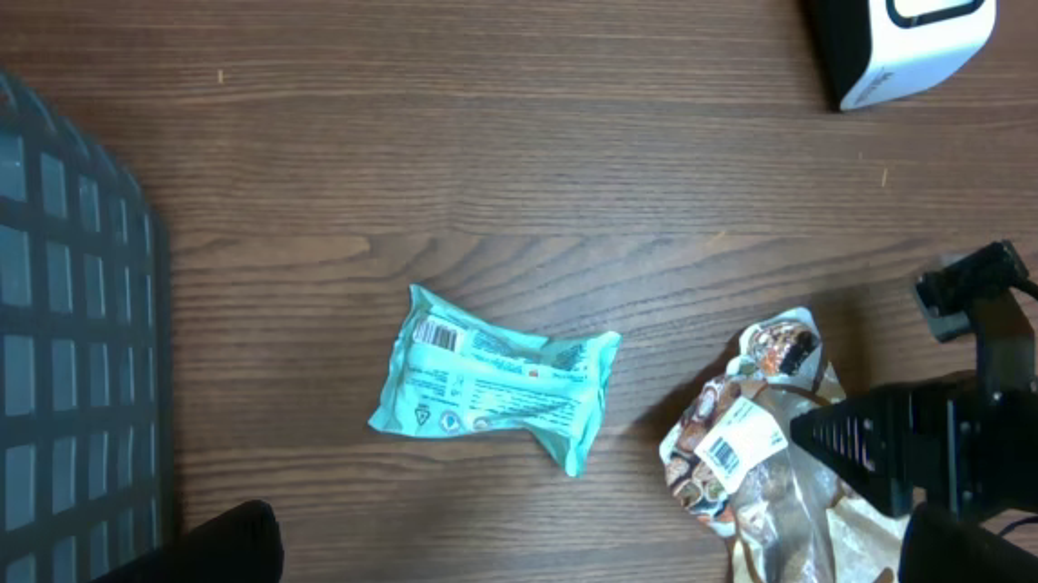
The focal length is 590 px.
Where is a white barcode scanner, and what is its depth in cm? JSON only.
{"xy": [895, 44], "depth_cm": 34.7}
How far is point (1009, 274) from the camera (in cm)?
28.2
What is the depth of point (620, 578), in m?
0.358
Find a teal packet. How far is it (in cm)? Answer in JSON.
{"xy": [480, 379], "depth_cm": 32.1}
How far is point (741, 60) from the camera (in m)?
0.398
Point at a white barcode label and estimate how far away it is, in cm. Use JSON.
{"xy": [743, 440], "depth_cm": 35.9}
